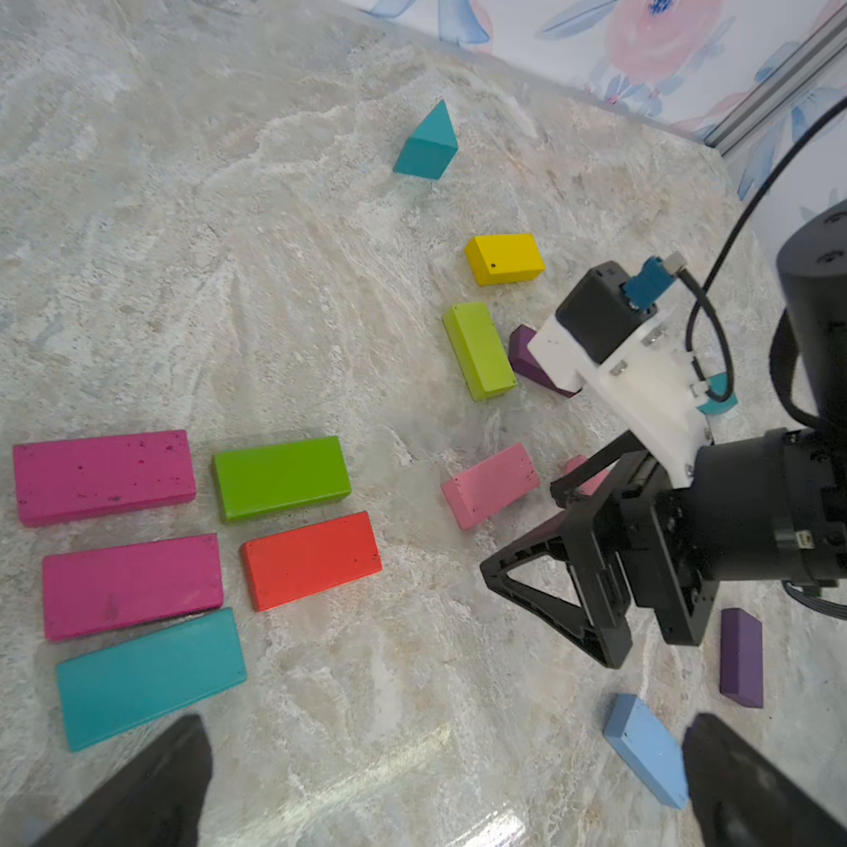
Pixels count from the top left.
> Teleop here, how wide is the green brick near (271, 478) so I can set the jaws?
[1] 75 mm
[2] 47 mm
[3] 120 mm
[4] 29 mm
4
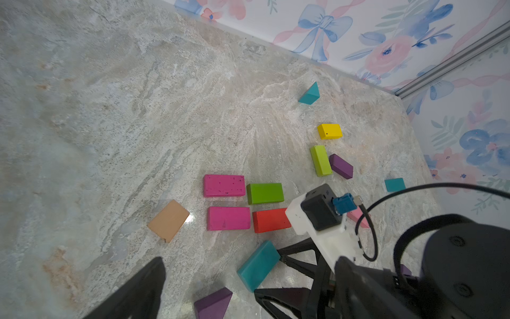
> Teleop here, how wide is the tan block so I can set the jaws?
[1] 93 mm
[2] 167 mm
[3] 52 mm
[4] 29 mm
4
